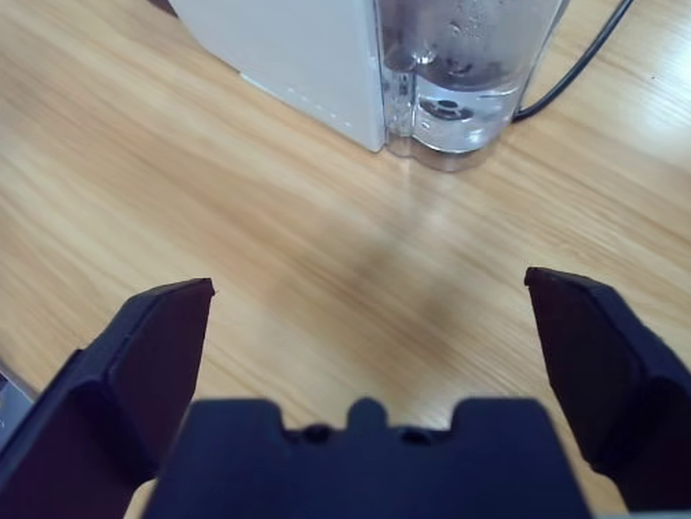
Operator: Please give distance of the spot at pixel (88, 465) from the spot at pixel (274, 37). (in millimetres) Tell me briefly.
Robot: As the crow flies, the spot at pixel (88, 465) to the spot at pixel (274, 37) is 240mm.
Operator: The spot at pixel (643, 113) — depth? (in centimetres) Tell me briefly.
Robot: The z-distance from the camera to the spot at pixel (643, 113) is 27.7cm.
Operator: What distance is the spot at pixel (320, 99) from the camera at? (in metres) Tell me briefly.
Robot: The depth of the spot at pixel (320, 99) is 0.278m.
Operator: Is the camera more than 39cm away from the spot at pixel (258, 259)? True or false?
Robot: False
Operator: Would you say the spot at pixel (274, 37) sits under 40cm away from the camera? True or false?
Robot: True
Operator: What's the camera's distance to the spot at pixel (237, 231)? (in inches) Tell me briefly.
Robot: From where the picture was taken, the spot at pixel (237, 231) is about 11.6in away.
